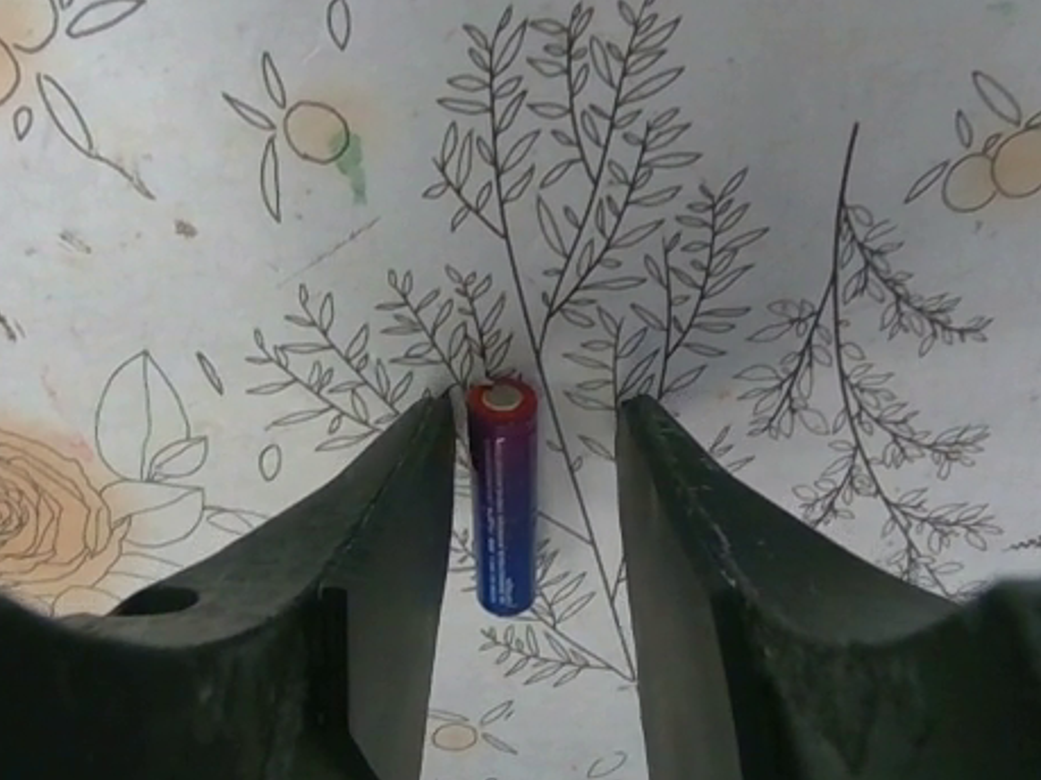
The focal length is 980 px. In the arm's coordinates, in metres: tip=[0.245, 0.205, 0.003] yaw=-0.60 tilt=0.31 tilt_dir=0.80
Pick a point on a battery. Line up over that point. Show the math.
Battery: pixel (504, 404)
Where the gripper would land: (532, 412)
Error right in the image ≈ -0.004 m
Error up in the image ≈ 0.004 m
Image right, in the arm's axes = (cos(yaw), sin(yaw)) = (cos(-0.60), sin(-0.60)) = (0.825, -0.565)
Image up, in the arm's axes = (-sin(yaw), cos(yaw)) = (0.565, 0.825)
Move = error right × image right + error up × image up = -0.004 × (0.825, -0.565) + 0.004 × (0.565, 0.825) = (-0.001, 0.006) m
New position = tip + move = (0.245, 0.205) + (-0.001, 0.006) = (0.244, 0.211) m
Distance to move = √((-0.001)² + 0.006²) = 0.006 m
Lined up before the move (within 0.02 m)? 0.006 < 0.02, so yes
